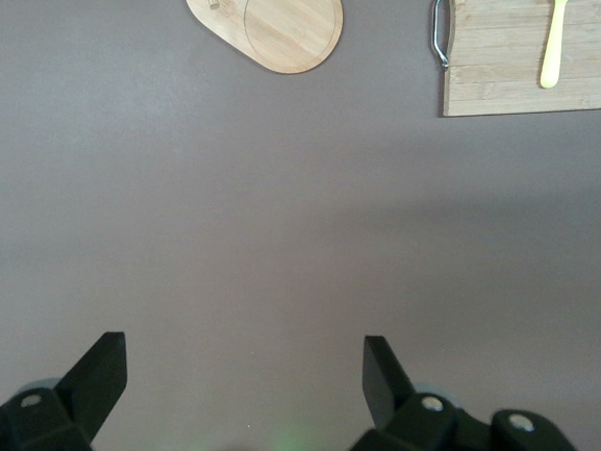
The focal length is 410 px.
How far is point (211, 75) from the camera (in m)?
0.548
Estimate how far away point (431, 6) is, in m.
0.529
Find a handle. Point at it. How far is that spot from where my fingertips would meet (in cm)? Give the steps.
Where the fingertips would meet: at (245, 358), depth ~ 16.4 cm
Handle: at (553, 49), depth ~ 51.9 cm
Ahead = object depth - fingertip depth = 51.9 - 16.4 = 35.5 cm
Right of the fingertips ~ 37.7 cm
Down from the fingertips ~ -26.5 cm
Distance = sqrt(ahead**2 + right**2 + down**2) = sqrt(35.5**2 + 37.7**2 + (-26.5)**2) = 58.2 cm
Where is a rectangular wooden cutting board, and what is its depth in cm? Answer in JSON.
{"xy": [500, 24], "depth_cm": 51.8}
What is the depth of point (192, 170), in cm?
57.6
